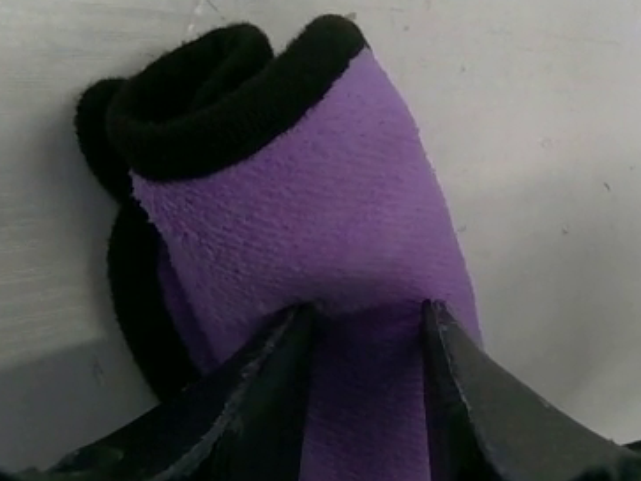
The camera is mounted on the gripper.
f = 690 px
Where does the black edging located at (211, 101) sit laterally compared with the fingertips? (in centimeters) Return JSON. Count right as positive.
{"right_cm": -2.7}
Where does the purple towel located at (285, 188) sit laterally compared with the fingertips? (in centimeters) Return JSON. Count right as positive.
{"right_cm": -1.3}
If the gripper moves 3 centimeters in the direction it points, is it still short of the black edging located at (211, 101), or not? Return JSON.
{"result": false}
